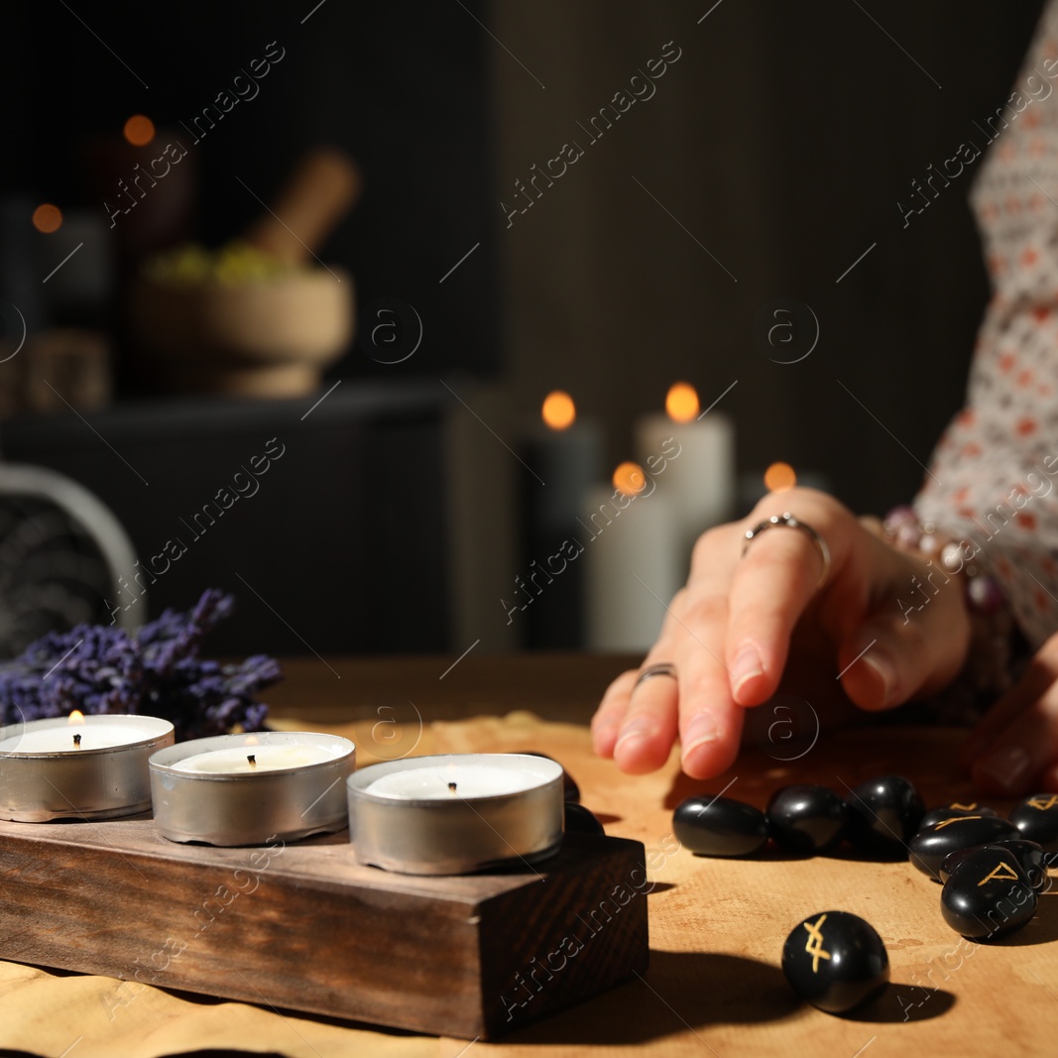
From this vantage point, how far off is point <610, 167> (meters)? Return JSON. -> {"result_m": 1.462}
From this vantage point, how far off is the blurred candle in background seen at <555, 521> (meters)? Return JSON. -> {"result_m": 1.307}
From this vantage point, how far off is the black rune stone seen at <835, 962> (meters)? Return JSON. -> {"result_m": 0.393}
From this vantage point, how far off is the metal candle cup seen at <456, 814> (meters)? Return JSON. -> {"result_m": 0.392}
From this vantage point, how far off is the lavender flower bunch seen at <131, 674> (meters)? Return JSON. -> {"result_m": 0.492}
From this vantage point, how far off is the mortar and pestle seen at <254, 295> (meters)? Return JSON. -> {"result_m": 1.168}
